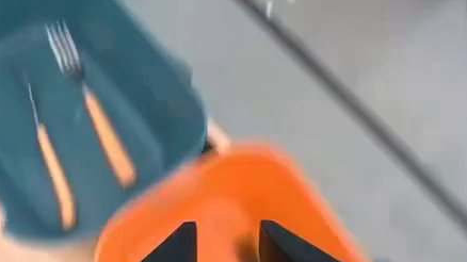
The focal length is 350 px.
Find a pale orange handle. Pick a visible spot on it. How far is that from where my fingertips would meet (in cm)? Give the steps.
Where the fingertips would meet: at (232, 233), depth ≈ 10.9 cm
Pale orange handle: at (63, 190), depth ≈ 35.1 cm
Ahead = object depth - fingertip depth = 35.1 - 10.9 = 24.2 cm
Right of the fingertips ≈ -14.8 cm
Down from the fingertips ≈ -0.3 cm
Total distance = sqrt(ahead^2 + right^2 + down^2) = sqrt(24.2^2 + (-14.8)^2 + (-0.3)^2) = 28.4 cm
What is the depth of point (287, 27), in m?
1.610
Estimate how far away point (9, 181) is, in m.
0.350
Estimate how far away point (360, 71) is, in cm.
162.5
